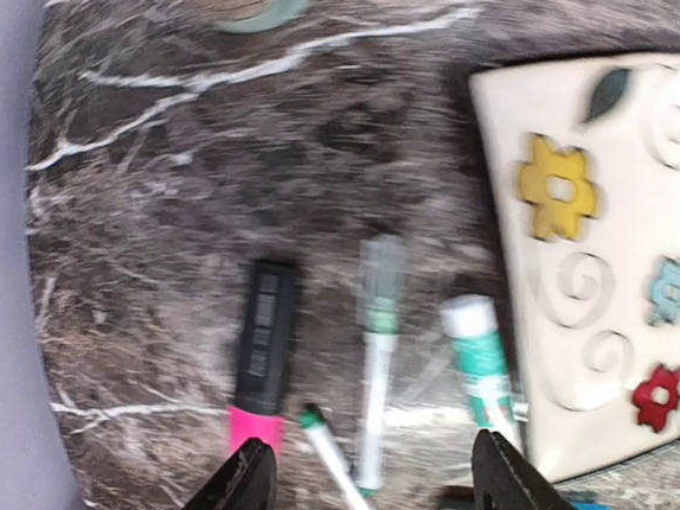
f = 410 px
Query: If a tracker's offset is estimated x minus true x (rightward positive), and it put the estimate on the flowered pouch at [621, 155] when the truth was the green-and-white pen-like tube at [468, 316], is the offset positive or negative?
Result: Positive
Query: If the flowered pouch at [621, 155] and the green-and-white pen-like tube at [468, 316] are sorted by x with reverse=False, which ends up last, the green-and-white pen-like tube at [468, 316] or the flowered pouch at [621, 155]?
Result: The flowered pouch
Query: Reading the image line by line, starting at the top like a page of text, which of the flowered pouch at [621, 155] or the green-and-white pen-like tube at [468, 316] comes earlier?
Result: The flowered pouch
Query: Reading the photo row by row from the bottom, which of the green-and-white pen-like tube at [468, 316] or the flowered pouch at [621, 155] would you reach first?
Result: The green-and-white pen-like tube
